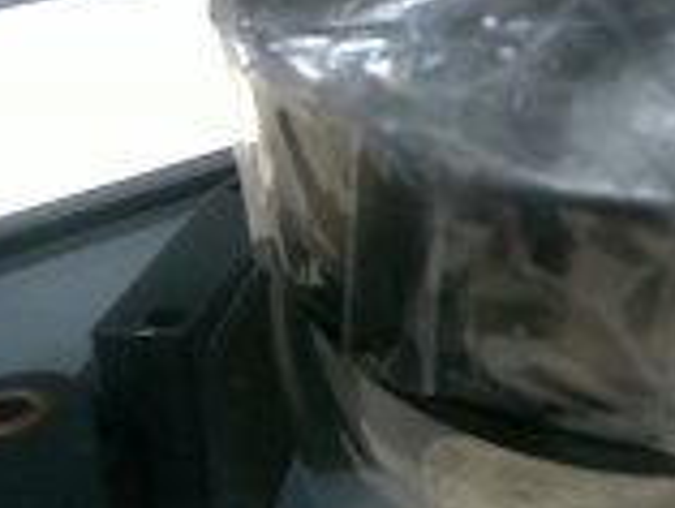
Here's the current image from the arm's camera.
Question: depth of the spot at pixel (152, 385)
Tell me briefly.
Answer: Maybe 7.4 centimeters.

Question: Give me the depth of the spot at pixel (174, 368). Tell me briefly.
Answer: Around 7.3 centimeters.

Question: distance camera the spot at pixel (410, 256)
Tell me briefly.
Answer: It's 6.1 centimeters away.

